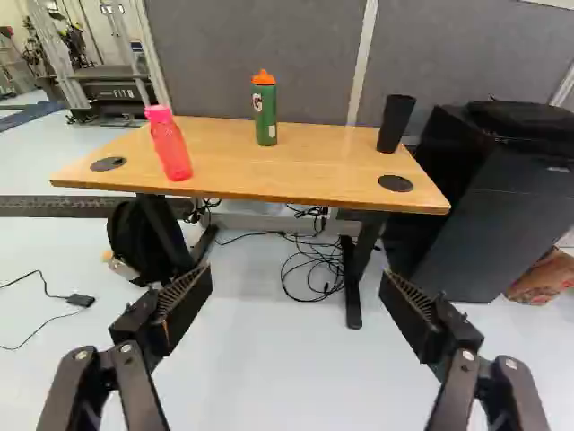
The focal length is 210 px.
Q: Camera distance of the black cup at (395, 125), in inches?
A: 27 in
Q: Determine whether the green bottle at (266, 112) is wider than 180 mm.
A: no
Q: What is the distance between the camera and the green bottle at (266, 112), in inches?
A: 28 in
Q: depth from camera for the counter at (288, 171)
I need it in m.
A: 0.64 m
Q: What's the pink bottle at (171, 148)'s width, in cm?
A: 7 cm
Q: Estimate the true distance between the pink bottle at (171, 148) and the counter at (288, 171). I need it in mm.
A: 309 mm
